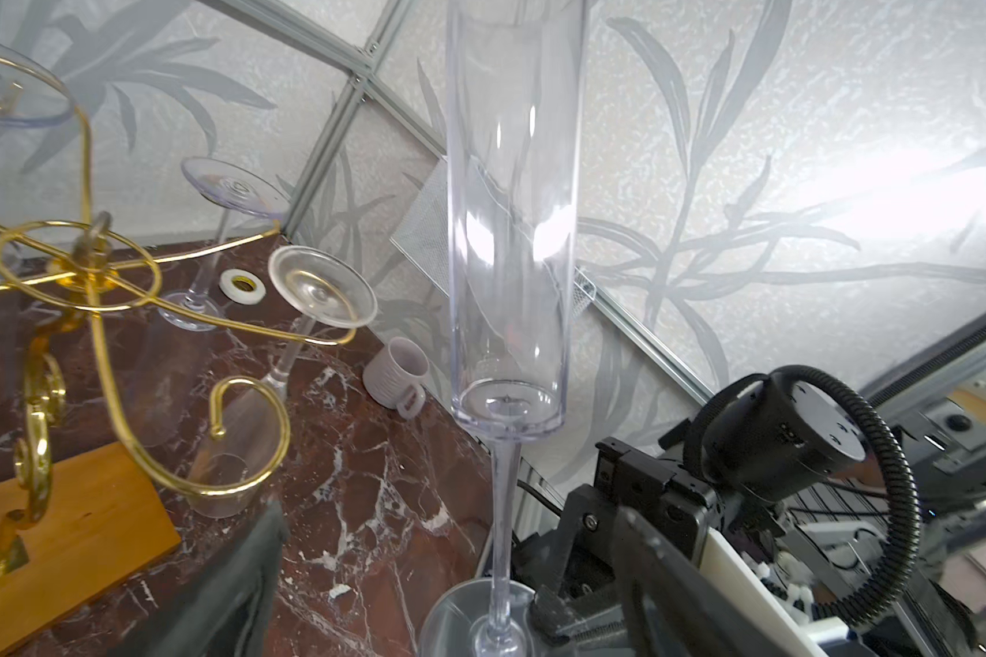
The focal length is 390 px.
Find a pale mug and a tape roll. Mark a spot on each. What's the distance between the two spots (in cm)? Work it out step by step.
Pale mug: at (396, 372), depth ≈ 67.8 cm
Tape roll: at (242, 285), depth ≈ 69.0 cm
Gap in the image plane ≈ 31.0 cm
Depth gap = 69.0 - 67.8 = 1.2 cm
Straight-line distance = sqrt(gap in the image plane^2 + depth gap^2) = sqrt(31.0^2 + 1.2^2) = 31.0 cm
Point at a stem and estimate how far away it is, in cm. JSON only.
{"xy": [500, 615], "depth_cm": 16.5}
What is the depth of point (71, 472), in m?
0.363
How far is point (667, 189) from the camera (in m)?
0.659
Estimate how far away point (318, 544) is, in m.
0.477
